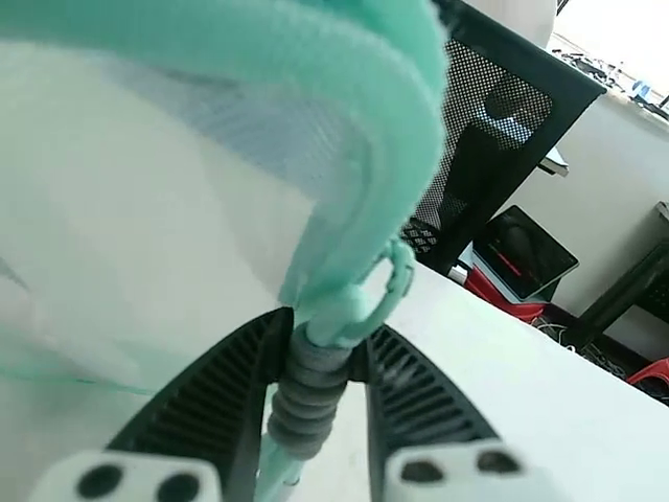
- Estimate the camera's range to the spot at pixel (578, 107).
(A) 202 centimetres
(B) 106 centimetres
(C) 385 centimetres
(D) 56 centimetres
- (D)
- What distance is the spot at pixel (604, 457) from the camera at?
(A) 37 centimetres
(B) 55 centimetres
- (A)
- depth check: the spot at pixel (446, 192) beyond the spot at pixel (575, 165)?
(A) Yes
(B) No
- (B)
